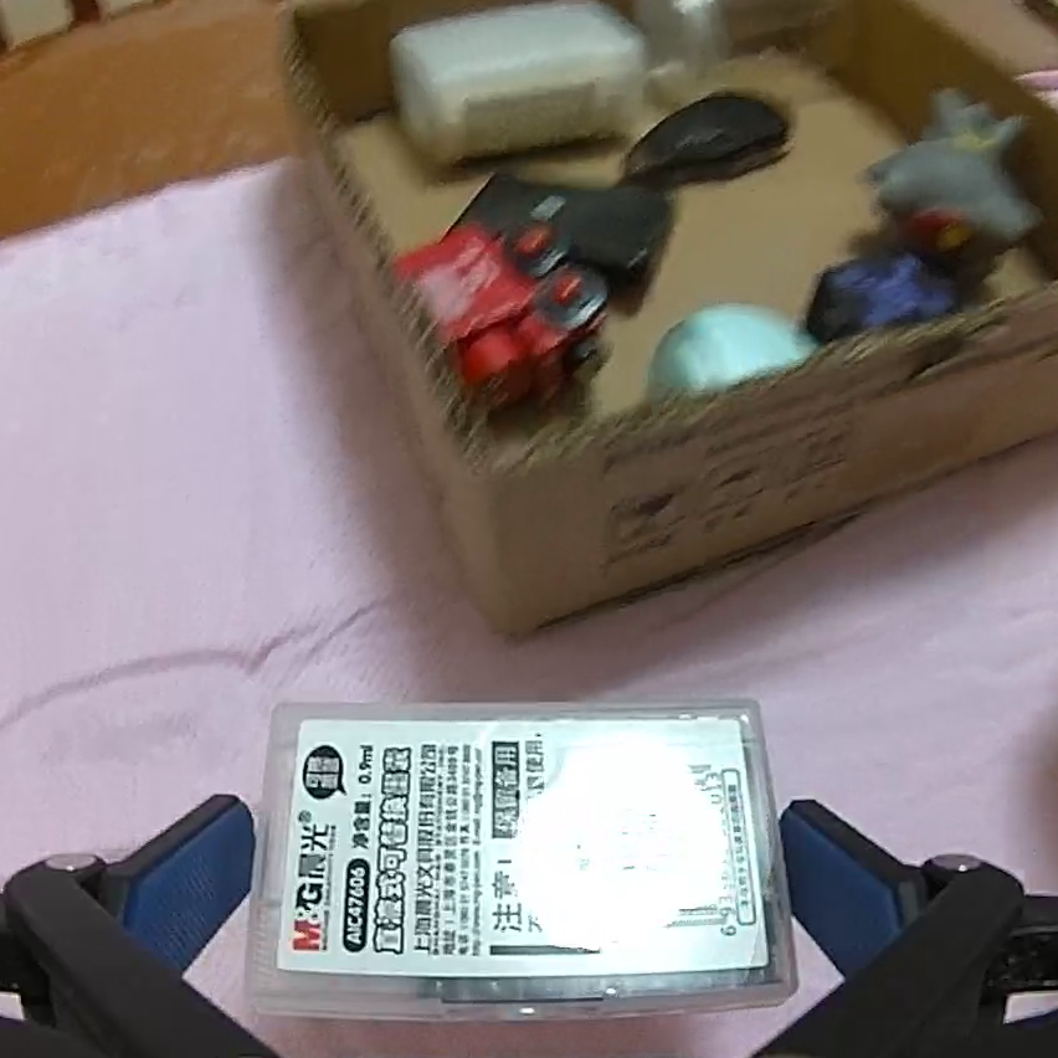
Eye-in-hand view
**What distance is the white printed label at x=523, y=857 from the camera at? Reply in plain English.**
Somewhere near 0.138 m.

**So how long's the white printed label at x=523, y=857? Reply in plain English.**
Around 0.075 m, longest side.

